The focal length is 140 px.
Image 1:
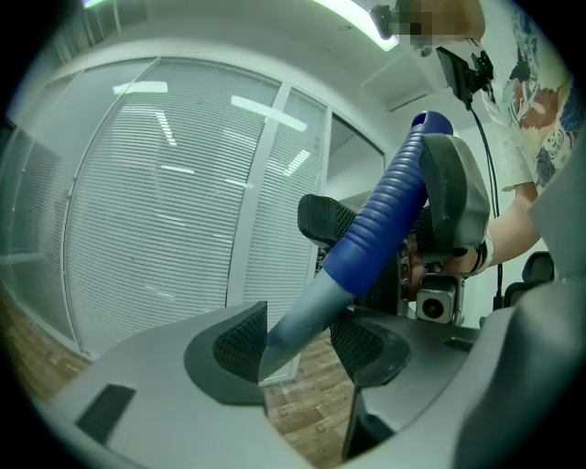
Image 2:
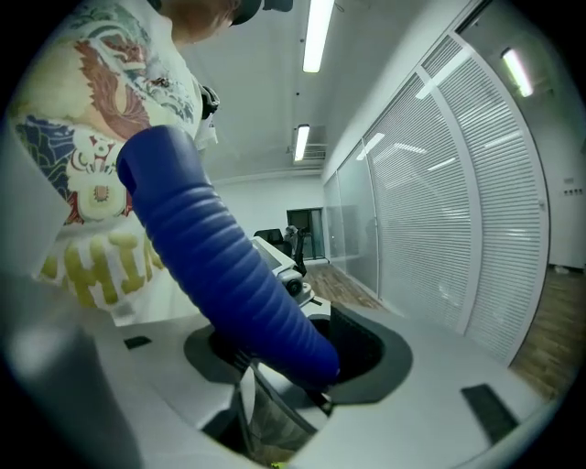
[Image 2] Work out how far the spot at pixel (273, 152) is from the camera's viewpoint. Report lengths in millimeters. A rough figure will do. The spot at pixel (273, 152) has a depth from the camera of 3867 mm.
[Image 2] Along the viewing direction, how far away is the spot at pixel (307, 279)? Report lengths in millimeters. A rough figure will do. Seen from the camera, the spot at pixel (307, 279) lies at a depth of 3253 mm.
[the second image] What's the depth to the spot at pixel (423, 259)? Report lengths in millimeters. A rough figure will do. Seen from the camera, the spot at pixel (423, 259) lies at a depth of 1023 mm.
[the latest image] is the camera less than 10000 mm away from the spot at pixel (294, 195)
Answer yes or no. Yes.
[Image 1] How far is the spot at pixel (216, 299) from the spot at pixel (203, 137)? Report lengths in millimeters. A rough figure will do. The distance of the spot at pixel (216, 299) from the spot at pixel (203, 137) is about 953 mm.
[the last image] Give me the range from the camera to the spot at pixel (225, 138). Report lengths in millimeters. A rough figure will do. Seen from the camera, the spot at pixel (225, 138) lies at a depth of 2852 mm.
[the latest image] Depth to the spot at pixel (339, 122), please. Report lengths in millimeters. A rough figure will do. The distance between the camera and the spot at pixel (339, 122) comes out to 2302 mm.
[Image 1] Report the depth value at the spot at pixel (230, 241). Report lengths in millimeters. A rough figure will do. The scene depth at the spot at pixel (230, 241) is 712 mm.
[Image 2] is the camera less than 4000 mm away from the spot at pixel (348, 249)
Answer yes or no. Yes.
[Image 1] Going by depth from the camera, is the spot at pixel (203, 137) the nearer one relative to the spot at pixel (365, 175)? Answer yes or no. Yes.
